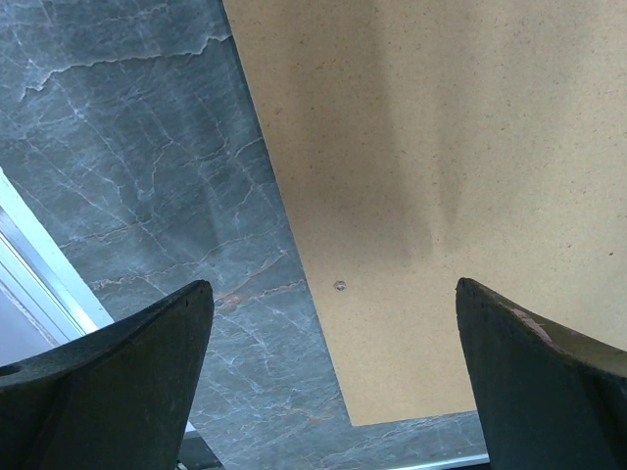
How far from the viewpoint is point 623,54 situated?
12.1 cm

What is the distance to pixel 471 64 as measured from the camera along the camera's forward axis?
0.124 m

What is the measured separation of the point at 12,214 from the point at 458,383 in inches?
8.45

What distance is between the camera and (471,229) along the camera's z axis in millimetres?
158

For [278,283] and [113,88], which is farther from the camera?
[278,283]

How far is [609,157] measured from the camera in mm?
141

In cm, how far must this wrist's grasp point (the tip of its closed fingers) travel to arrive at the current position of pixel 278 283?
3.5

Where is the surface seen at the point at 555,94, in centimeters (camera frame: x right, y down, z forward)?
(7.6, -4.4, 12.8)

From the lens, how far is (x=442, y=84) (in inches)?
5.01

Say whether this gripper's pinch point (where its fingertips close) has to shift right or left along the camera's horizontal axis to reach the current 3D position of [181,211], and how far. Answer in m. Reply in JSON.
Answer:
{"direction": "left", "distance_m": 0.054}

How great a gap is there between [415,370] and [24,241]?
0.597 feet

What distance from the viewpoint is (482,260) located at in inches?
6.56

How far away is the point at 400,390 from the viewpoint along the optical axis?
21.8cm

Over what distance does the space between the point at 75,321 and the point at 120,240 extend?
0.077m

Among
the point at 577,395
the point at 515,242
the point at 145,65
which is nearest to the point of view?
the point at 577,395

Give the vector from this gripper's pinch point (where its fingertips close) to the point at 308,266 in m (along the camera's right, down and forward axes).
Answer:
(-0.009, -0.006, 0.020)

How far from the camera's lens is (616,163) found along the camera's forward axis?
142 mm

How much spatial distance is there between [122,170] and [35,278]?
3.51 inches

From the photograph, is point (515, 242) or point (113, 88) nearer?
point (113, 88)

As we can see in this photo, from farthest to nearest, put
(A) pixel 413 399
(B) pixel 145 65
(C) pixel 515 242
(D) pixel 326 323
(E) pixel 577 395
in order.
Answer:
1. (A) pixel 413 399
2. (D) pixel 326 323
3. (C) pixel 515 242
4. (B) pixel 145 65
5. (E) pixel 577 395

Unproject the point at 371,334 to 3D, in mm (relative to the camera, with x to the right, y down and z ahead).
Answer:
(27, 46, 193)

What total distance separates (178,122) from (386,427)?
7.96 inches

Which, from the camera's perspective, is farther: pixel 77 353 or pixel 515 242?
pixel 515 242

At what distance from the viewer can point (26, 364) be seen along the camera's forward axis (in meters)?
0.082

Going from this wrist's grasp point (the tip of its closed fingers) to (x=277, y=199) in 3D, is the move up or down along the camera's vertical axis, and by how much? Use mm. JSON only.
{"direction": "up", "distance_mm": 32}

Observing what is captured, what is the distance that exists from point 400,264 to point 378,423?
11.7 cm

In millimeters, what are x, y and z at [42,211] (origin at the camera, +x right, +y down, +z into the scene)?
(-96, -8, 155)
